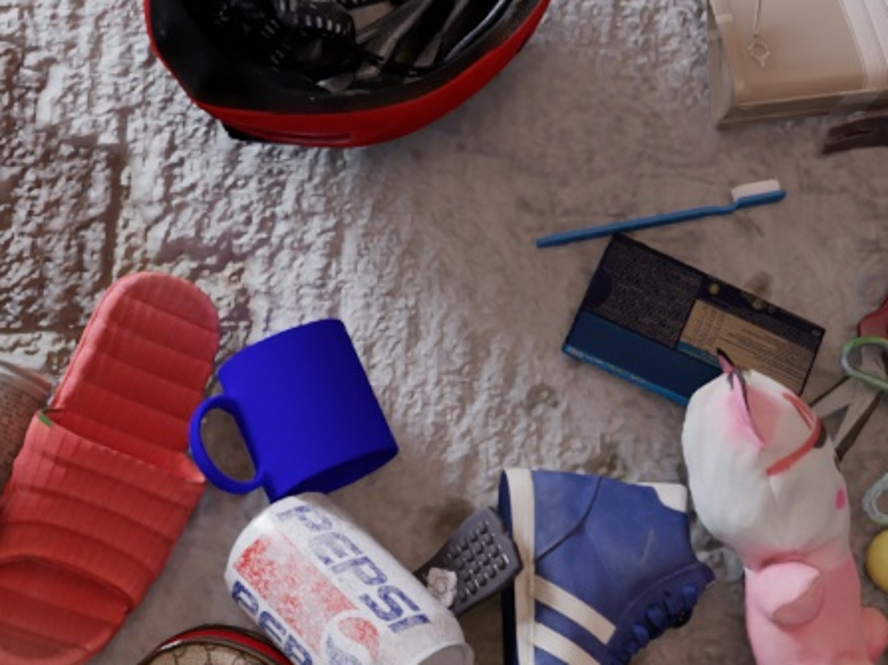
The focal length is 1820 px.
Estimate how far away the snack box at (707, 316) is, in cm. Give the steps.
Opposite edges: (588, 286), (805, 387)
Real size across the view ≈ 15.1 cm
Size in the image = √((805 − 588)² + (387 − 286)²) = 239 px
Distance = focal length × real size / size in the image = 1820 × 15.1 / 239 = 115.0 cm
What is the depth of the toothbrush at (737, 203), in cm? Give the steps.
Opposite edges: (536, 245), (784, 188)
Real size across the view ≈ 16.4 cm
Size in the image = √((784 − 536)² + (245 − 188)²) = 254 px
Distance = focal length × real size / size in the image = 1820 × 16.4 / 254 = 117.5 cm
